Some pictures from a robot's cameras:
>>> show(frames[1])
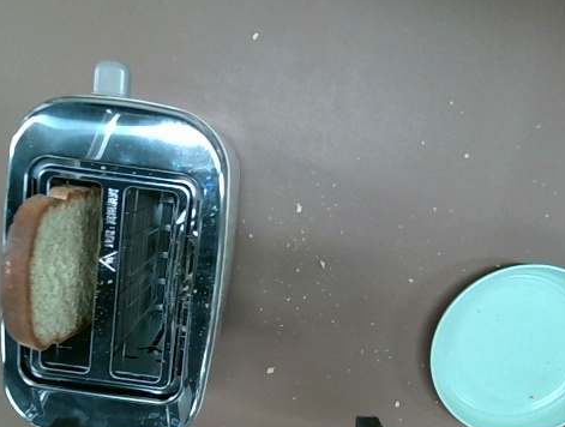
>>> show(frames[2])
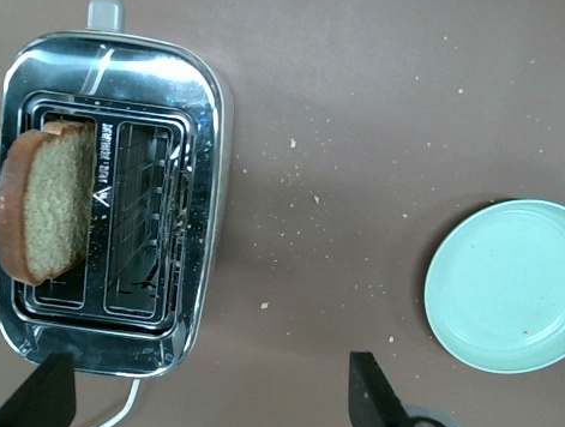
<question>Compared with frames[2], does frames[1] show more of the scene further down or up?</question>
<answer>Up</answer>
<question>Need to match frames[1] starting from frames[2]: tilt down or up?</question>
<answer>Up</answer>
